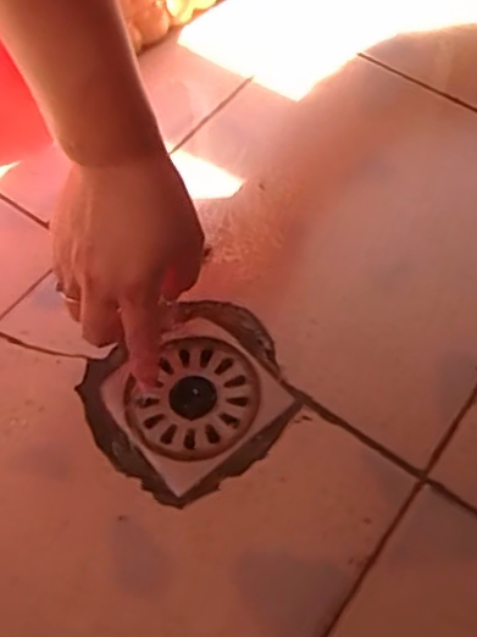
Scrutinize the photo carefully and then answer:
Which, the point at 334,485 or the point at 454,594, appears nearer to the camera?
the point at 454,594

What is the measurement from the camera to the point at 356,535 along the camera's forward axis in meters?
0.430

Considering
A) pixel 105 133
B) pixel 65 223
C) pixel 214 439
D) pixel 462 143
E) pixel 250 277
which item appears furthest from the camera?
pixel 462 143

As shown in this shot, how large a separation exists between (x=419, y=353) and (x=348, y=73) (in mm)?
269

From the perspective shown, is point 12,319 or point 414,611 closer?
point 414,611

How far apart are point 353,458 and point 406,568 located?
73mm

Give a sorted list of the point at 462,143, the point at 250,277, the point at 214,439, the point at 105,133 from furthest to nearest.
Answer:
the point at 462,143 → the point at 250,277 → the point at 214,439 → the point at 105,133

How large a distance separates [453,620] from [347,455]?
111 millimetres

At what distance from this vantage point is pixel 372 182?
1.831 feet

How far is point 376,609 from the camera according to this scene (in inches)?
15.99

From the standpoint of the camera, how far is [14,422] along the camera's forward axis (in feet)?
1.533

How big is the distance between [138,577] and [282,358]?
162 mm

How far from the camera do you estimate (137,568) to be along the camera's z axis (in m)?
0.427

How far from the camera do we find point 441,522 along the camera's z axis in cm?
42.6

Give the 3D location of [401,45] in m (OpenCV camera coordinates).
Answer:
(0.147, -0.246, 0.625)

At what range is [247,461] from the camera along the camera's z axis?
1.492 feet

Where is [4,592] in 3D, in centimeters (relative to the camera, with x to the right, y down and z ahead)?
(-13.3, 15.5, 42.3)

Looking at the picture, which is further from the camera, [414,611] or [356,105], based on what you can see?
[356,105]

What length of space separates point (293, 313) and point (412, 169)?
16.7cm

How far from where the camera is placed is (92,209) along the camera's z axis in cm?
40.1

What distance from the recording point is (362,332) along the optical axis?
496mm

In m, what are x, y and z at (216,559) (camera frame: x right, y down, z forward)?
(-0.012, 0.142, 0.428)

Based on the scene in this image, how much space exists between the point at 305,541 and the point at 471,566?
0.097 metres
